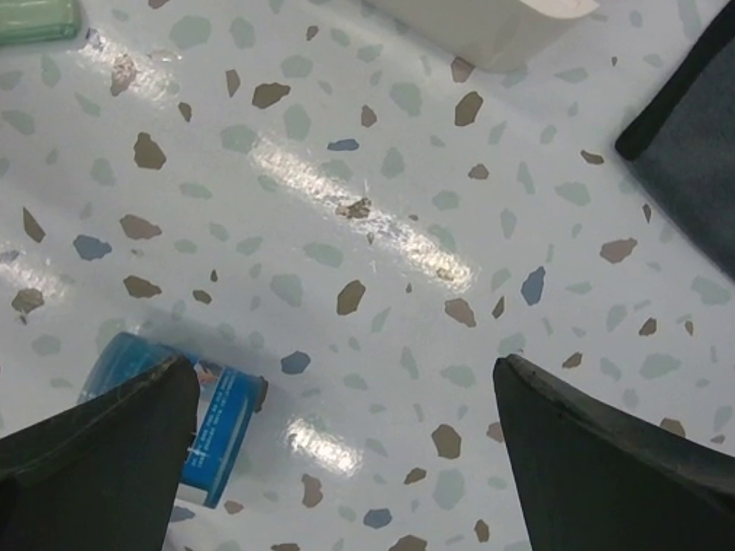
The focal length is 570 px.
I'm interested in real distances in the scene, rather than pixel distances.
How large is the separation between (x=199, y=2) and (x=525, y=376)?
259mm

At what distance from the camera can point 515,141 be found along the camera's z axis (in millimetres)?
316

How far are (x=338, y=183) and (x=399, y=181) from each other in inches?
1.29

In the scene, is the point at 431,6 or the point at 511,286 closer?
the point at 431,6

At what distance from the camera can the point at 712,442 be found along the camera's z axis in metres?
0.341

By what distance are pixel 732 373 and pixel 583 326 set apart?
0.100 meters

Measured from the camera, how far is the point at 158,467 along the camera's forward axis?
4.54 inches

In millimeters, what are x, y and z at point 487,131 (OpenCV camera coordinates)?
(65, -78, 313)

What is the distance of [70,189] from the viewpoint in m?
0.285

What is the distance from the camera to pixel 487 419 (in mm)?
321

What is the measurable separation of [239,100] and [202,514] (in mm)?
221

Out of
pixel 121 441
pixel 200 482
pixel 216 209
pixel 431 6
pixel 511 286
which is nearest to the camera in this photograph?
pixel 121 441

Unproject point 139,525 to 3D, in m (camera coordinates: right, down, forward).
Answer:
(-0.043, 0.048, 0.105)

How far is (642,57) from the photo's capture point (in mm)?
323

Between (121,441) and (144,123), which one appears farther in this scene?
(144,123)

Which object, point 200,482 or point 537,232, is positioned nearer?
point 200,482

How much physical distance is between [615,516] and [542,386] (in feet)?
0.124

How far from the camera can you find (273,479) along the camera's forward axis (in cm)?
30.6

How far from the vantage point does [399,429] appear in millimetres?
315

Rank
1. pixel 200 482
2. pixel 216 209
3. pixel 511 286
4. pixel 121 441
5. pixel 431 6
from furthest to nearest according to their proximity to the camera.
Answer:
1. pixel 511 286
2. pixel 216 209
3. pixel 431 6
4. pixel 200 482
5. pixel 121 441

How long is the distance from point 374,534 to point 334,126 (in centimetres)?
22.5

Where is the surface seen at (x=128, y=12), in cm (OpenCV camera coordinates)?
(-12.0, -13.2, 28.6)

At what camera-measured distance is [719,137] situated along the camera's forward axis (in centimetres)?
32.2
